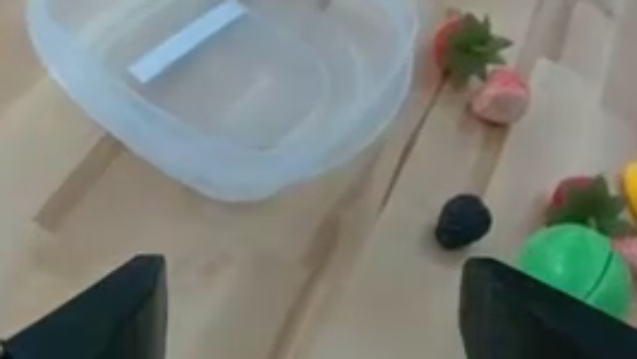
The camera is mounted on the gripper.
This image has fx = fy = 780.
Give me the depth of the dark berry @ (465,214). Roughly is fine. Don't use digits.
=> three hundred sixty millimetres
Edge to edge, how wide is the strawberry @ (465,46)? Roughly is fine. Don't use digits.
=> thirty-four millimetres
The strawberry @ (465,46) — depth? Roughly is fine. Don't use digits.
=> four hundred twenty-eight millimetres
